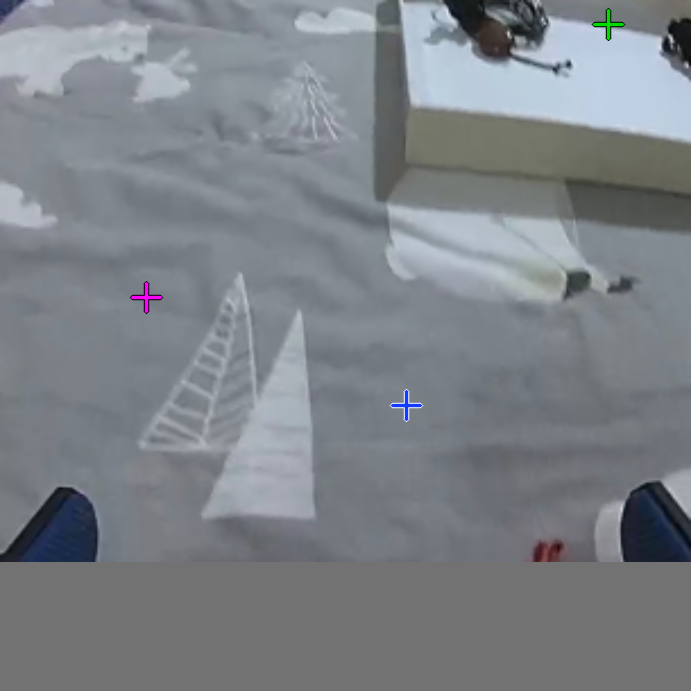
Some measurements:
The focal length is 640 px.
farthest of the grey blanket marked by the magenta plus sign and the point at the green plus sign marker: point at the green plus sign marker
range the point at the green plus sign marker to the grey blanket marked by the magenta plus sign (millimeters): 415
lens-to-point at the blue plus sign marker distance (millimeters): 217
